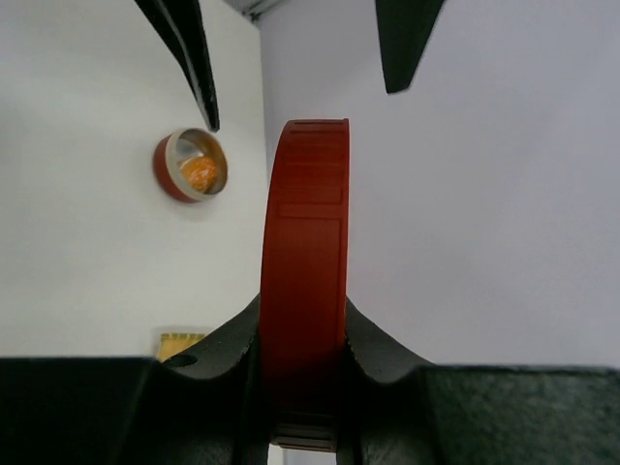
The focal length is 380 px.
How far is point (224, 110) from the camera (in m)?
0.733
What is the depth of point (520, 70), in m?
0.574
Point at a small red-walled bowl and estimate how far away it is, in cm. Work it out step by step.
Location: (184, 144)
Opposite edges: (158, 181), (222, 150)
Size in the image = sqrt((222 - 158)**2 + (181 - 150)**2) = 71 px
Real size ~ 11.9 cm
Depth = focal length * real size / size in the image = 380 * 11.9 / 71 = 63.7 cm
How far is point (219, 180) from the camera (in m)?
0.632
